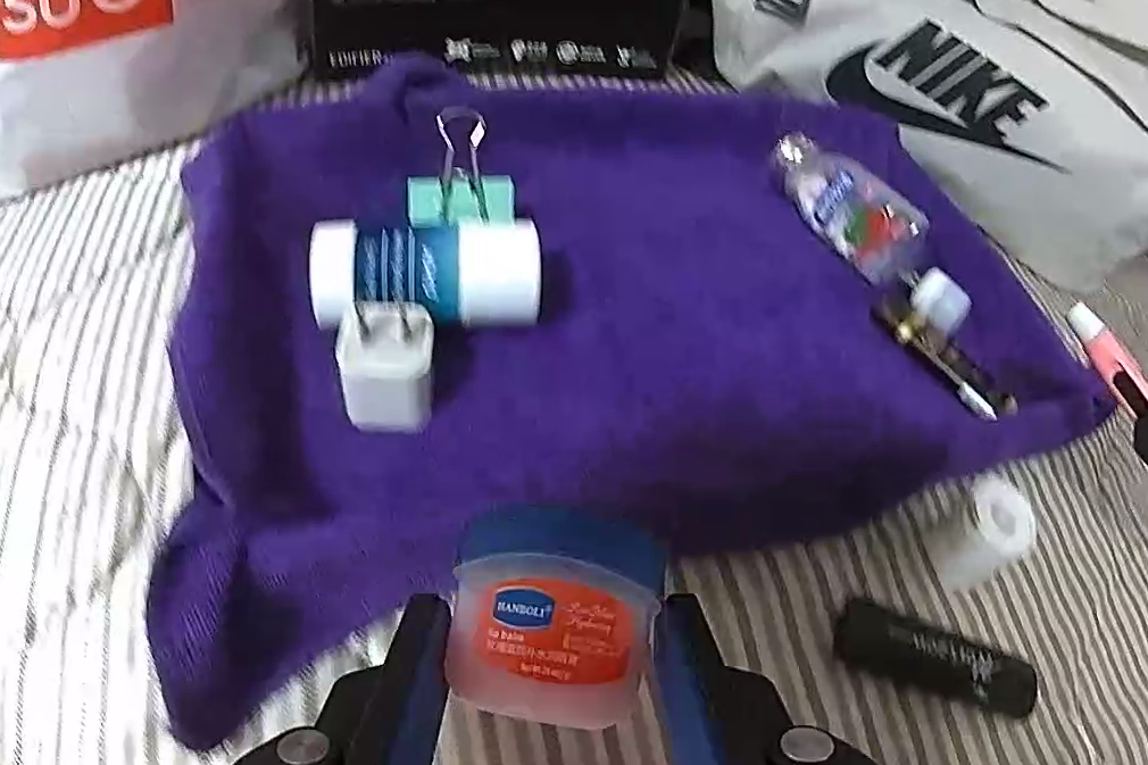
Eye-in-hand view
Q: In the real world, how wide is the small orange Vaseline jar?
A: It measures about 3.2 cm.
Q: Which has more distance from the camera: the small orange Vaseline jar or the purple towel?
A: That's the purple towel.
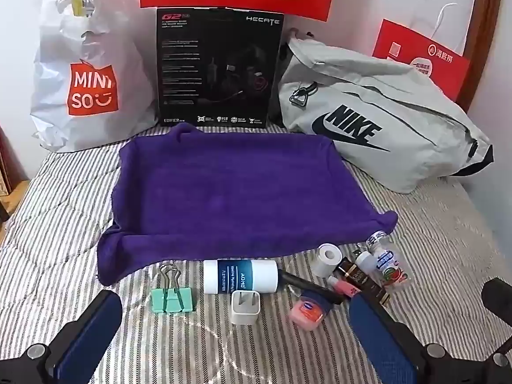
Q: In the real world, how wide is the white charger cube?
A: It measures about 2.8 cm.
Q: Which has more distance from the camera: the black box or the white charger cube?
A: That's the black box.
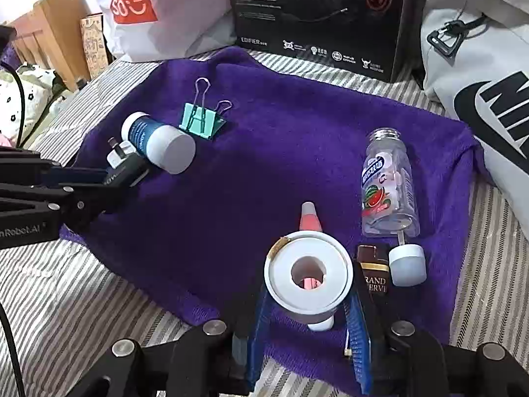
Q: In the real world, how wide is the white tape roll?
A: It measures about 3.0 cm.
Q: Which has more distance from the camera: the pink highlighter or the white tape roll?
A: That's the pink highlighter.
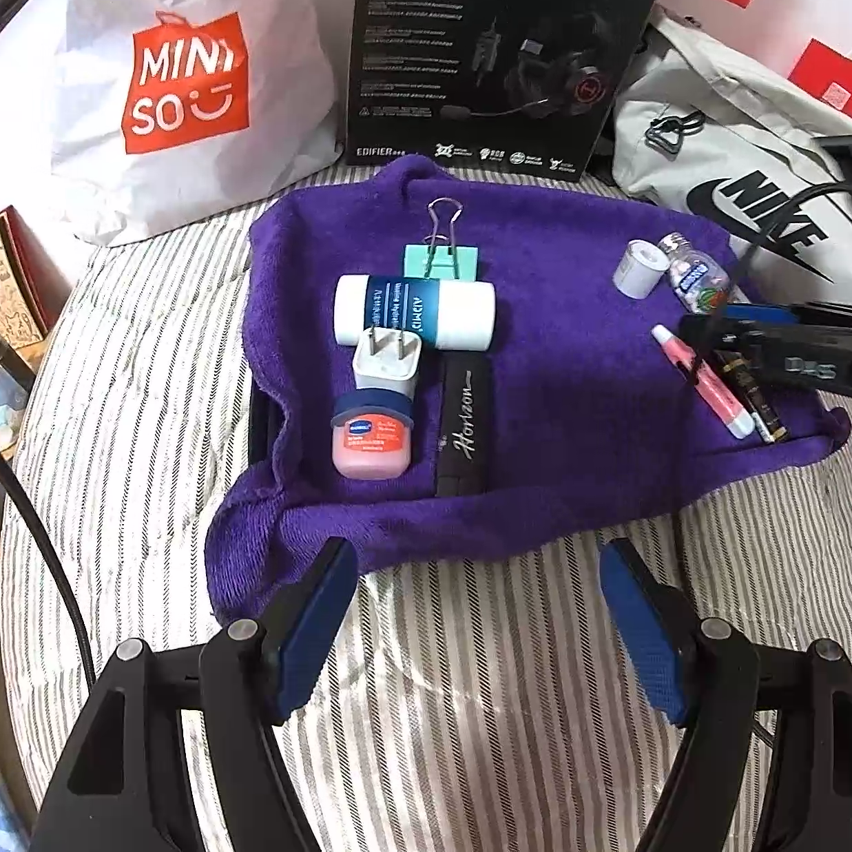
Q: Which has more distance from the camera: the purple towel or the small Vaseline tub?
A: That's the purple towel.
